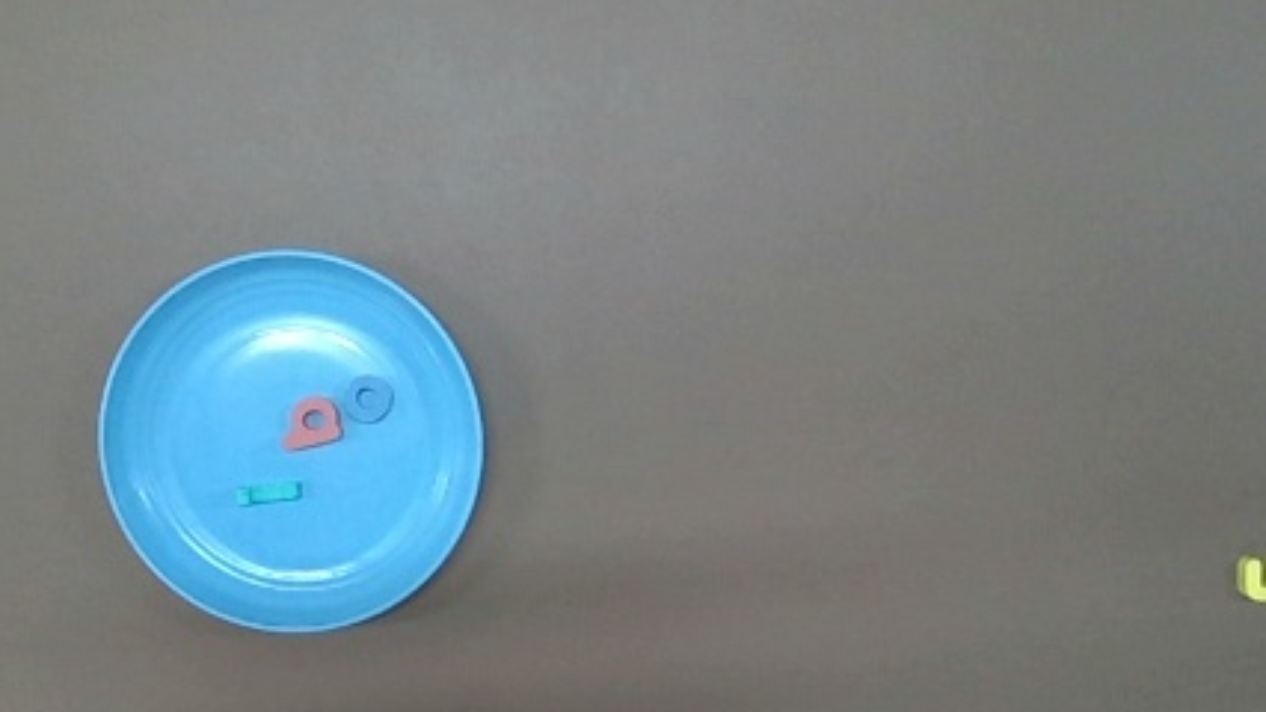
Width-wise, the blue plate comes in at 197 mm.
